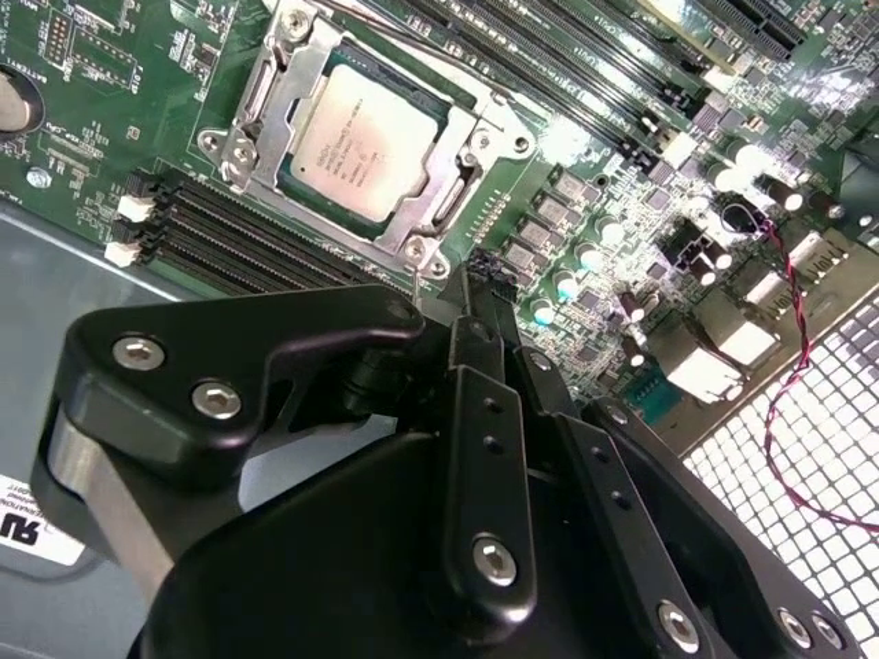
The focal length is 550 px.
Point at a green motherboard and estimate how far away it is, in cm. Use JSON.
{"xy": [179, 131], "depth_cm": 19.1}
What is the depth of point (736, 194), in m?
0.19
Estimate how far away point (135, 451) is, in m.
0.07
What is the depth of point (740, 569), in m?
0.09
